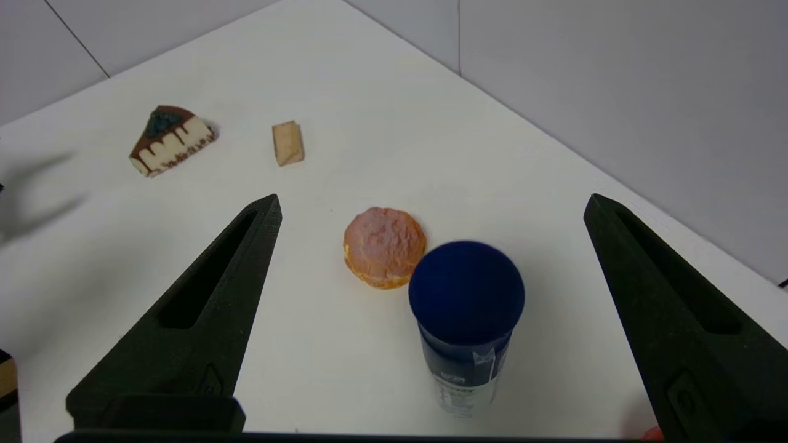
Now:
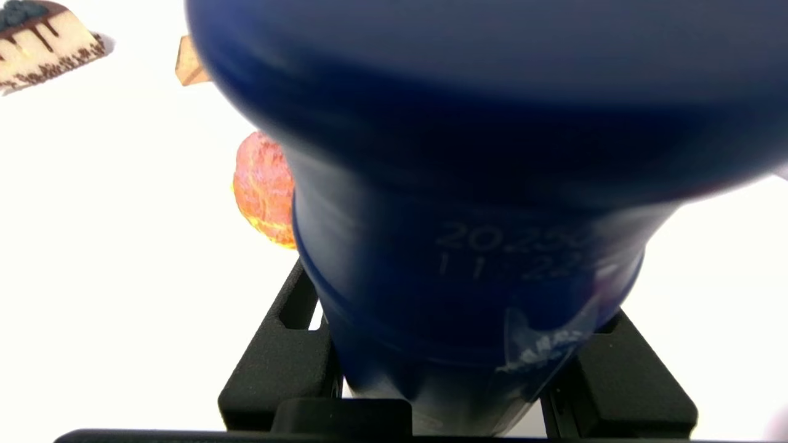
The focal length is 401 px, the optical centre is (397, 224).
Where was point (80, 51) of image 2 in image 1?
[200, 141]
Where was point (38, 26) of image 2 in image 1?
[177, 129]
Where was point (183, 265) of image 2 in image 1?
[314, 303]
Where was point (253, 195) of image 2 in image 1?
[364, 263]
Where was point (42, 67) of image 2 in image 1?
[177, 156]
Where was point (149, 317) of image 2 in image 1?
[301, 338]
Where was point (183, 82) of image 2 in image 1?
[280, 164]
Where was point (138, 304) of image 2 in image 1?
[292, 330]
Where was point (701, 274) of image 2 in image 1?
hidden
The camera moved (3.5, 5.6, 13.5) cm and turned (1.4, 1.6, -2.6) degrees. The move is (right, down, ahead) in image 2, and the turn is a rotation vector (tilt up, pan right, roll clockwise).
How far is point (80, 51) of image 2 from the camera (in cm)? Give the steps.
Same point in image 1: (200, 141)
Lens distortion: small
With the camera's turn undone = (200, 141) rotated by (-1.4, -1.6, 2.6) degrees = (191, 141)
Disparity in x = 191 - 80 = 111 px
Pixels from centre = 191 - 397 = -206 px
Depth = (focal length * move right - pixels from centre * move ahead) / disparity = (401 * 3.5 - (-206) * 13.5) / 111 = (1403.5 - (-2781)) / 111 = 4184.5 / 111 = 37.7 cm
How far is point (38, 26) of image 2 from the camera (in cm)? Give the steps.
Same point in image 1: (177, 129)
Lens distortion: small
With the camera's turn undone = (177, 129) rotated by (-1.4, -1.6, 2.6) degrees = (168, 128)
Disparity in x = 168 - 38 = 130 px
Pixels from centre = 168 - 397 = -229 px
Depth = (focal length * move right - pixels from centre * move ahead) / disparity = (401 * 3.5 - (-229) * 13.5) / 130 = (1403.5 - (-3091.5)) / 130 = 4495 / 130 = 34.6 cm
